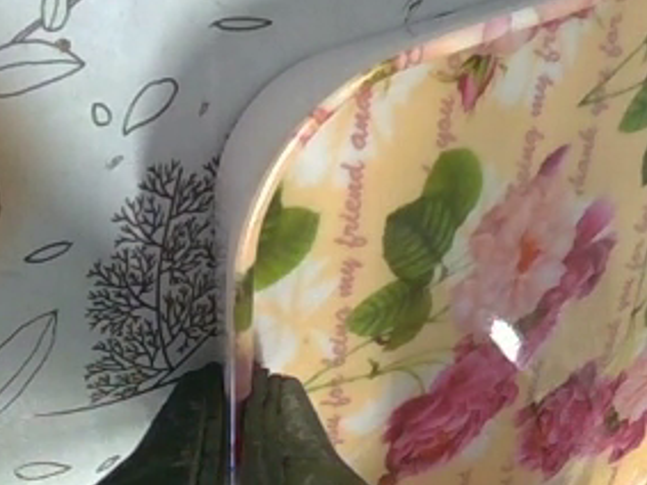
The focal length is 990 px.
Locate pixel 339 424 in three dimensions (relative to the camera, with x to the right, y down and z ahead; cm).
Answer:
(0.2, 3.2, 17.2)

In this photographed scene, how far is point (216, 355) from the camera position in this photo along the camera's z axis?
14.9cm

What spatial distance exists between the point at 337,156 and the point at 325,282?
22mm

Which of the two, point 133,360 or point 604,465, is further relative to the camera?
point 604,465

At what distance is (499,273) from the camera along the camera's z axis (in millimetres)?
179

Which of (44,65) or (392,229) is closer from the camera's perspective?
(44,65)

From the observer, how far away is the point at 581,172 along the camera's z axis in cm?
17.9

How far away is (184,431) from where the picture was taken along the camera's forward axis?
0.358ft

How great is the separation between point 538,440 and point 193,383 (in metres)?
0.12

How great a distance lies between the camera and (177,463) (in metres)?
0.10

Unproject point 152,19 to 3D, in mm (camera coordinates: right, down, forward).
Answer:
(-20, -26, 113)

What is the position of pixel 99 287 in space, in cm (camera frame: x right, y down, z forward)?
(-3.0, 0.6, 12.8)

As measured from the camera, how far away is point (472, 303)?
0.18 m

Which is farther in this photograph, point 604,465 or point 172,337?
point 604,465

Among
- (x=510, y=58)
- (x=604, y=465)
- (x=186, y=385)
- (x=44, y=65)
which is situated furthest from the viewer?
(x=604, y=465)

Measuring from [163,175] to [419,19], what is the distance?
0.04 meters

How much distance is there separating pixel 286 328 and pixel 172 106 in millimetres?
44

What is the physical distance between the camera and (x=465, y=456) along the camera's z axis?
205 millimetres

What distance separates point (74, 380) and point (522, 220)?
8.4 cm

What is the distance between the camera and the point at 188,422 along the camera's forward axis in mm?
113

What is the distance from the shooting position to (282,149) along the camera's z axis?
11.8 centimetres

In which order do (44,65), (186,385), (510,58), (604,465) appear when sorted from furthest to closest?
(604,465), (510,58), (186,385), (44,65)
